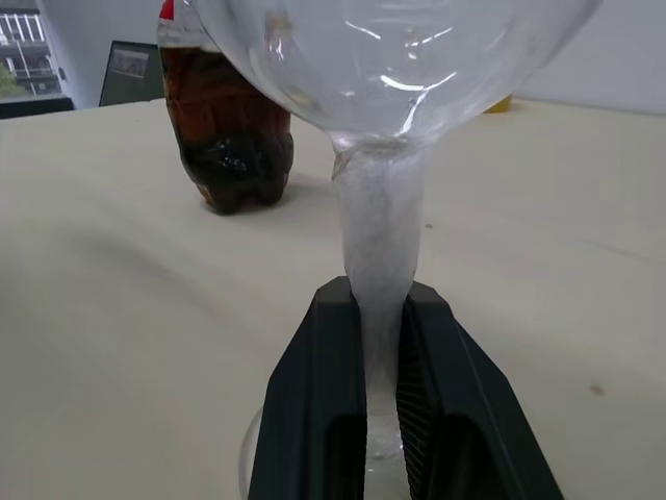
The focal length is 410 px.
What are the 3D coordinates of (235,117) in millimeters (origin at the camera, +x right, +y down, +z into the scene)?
(-52, -76, 232)

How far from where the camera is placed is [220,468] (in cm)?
11.8

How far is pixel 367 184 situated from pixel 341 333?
1.02 inches

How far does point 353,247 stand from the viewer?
7.6cm

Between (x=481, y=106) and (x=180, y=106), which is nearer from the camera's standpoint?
(x=481, y=106)

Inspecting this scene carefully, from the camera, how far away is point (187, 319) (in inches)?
7.09

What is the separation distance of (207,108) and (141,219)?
98 millimetres

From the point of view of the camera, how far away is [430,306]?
0.08m

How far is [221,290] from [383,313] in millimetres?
136

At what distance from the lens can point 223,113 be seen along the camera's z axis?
0.23 metres

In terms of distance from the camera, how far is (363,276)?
0.251ft

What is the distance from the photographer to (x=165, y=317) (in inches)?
7.17

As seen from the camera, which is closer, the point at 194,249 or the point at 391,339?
the point at 391,339

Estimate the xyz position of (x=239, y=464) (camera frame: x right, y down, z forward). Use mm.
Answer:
(-26, 62, 119)

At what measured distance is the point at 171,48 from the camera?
0.21 meters

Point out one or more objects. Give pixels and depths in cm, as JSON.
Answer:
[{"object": "dark drink", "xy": [235, 136], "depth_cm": 23.8}]

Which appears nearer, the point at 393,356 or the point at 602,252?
the point at 393,356
